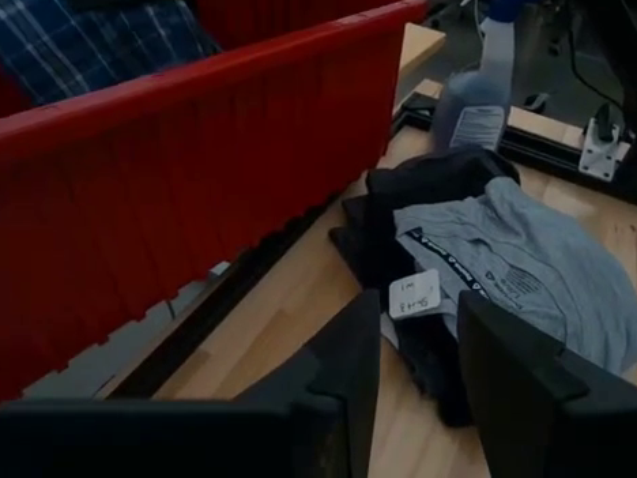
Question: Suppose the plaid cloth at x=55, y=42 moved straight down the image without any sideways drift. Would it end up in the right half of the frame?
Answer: no

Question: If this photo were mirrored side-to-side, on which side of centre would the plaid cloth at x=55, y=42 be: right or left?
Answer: right

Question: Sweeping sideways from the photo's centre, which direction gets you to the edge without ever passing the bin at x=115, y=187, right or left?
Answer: right

